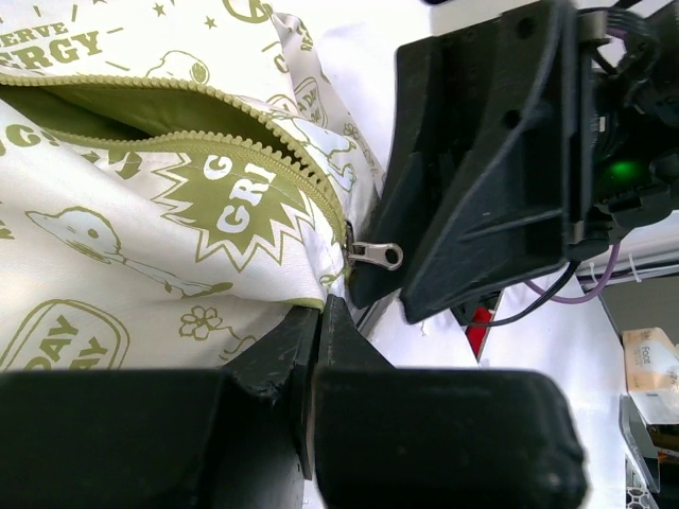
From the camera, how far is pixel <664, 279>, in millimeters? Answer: 648 mm
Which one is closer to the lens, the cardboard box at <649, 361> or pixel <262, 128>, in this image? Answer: Pixel <262, 128>
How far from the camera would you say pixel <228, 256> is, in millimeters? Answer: 123 mm
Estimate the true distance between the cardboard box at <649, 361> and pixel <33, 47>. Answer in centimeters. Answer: 82.4 cm
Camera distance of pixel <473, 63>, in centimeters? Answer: 17.7 cm
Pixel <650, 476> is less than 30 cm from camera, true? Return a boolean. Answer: False
